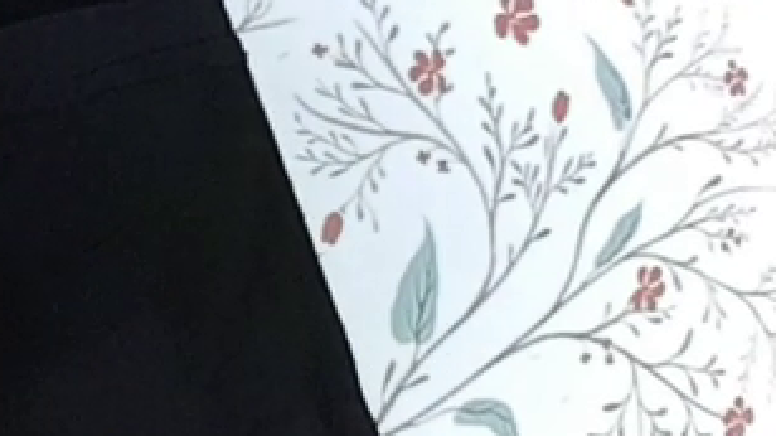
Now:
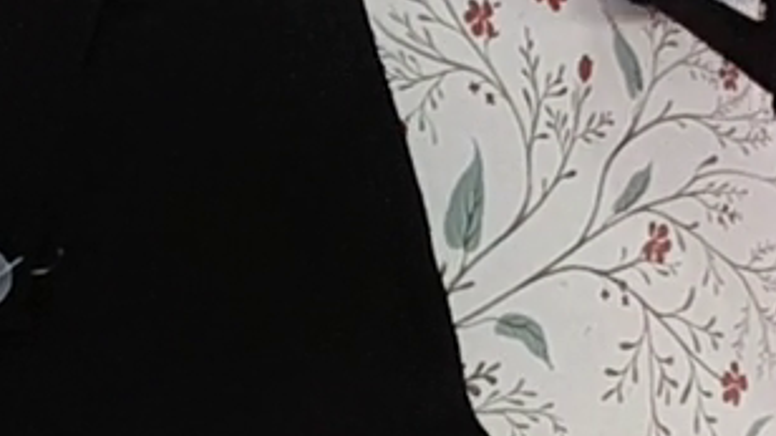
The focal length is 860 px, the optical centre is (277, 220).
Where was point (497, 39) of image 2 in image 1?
[451, 93]
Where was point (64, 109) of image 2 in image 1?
out of view
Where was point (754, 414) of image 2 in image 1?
out of view
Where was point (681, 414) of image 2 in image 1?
out of view
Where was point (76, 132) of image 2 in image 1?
out of view
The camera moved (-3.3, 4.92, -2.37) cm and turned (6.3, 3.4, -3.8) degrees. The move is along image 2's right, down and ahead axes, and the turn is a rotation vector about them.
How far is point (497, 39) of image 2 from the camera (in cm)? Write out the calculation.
In image 1: (451, 93)
Lens distortion: too large to triangulate
Estimated depth ≈ 25.3 cm
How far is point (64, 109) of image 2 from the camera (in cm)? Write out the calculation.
In image 1: out of view, so can't triangulate
Estimated depth ≈ 15.9 cm
